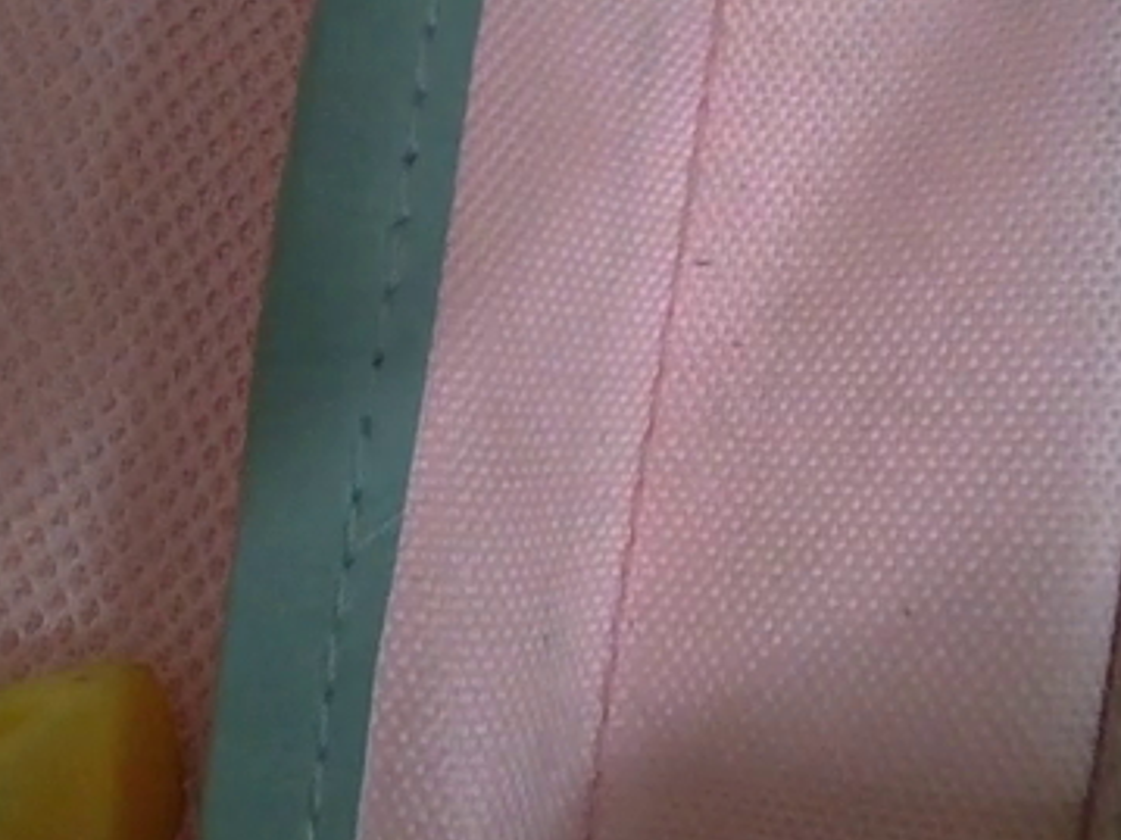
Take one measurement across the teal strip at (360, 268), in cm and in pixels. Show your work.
True size ≈ 1.1 cm
Opposite edges: (277, 256), (437, 280)
Size in the image = √((437 - 277)² + (280 - 256)²) = 162 px
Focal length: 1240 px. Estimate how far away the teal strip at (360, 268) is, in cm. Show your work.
Distance = focal length × true size / size in the image = 1240 × 1.1 / 162 = 8.4 cm
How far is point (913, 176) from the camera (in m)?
0.091
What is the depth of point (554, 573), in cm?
8.7
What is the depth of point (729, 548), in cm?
8.9
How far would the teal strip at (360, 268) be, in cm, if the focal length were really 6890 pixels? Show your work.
Distance = focal length × true size / size in the image = 6890 × 1.1 / 162 = 46.8 cm
